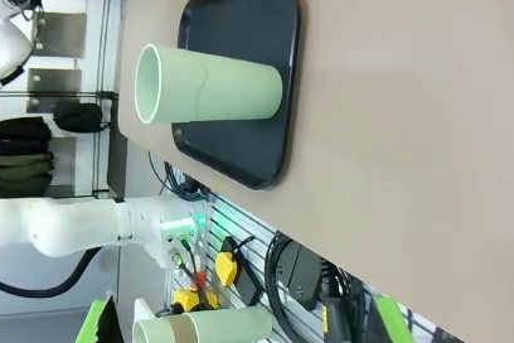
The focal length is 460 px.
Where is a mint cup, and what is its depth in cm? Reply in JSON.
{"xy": [184, 86], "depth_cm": 45.8}
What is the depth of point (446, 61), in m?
0.34
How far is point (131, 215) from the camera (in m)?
1.02
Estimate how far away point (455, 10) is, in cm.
32.2
